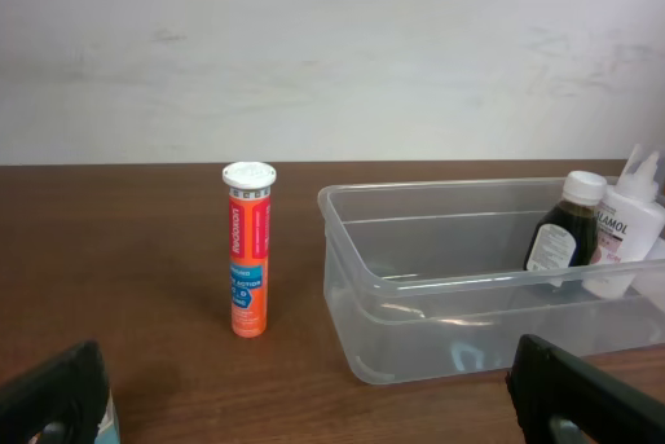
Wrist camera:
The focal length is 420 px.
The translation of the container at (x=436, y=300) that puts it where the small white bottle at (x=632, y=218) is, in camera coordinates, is 20 cm to the right, 5 cm up and 10 cm forward.
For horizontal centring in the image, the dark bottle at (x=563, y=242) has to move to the left.
